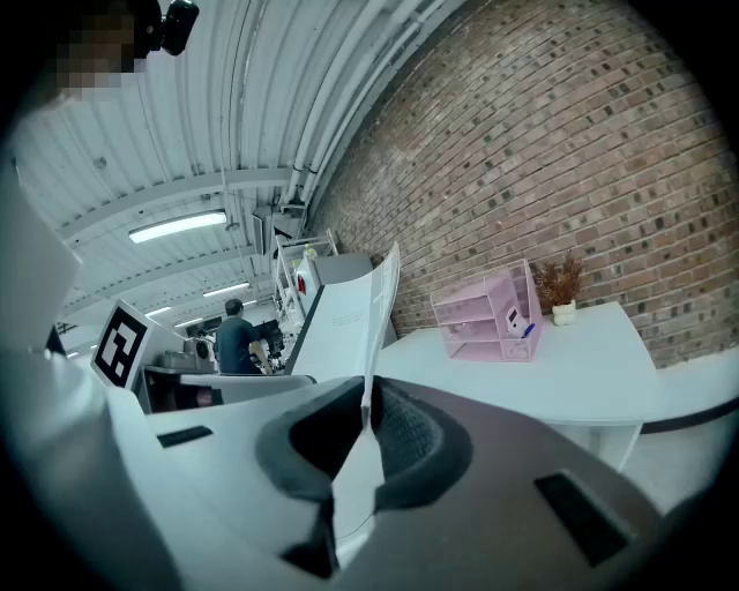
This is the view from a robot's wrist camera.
Which is closest to the camera between the spot at (217, 281) and the spot at (283, 217)? Answer: the spot at (283, 217)
Which is closest to the camera between the spot at (400, 349) and the spot at (395, 404)? Answer: the spot at (395, 404)
Which is closest to the camera between the spot at (472, 283) and the spot at (365, 268)? Answer: the spot at (472, 283)
How far is the spot at (516, 210) from me, looking through this camera (centimetres)? Answer: 59.5 centimetres
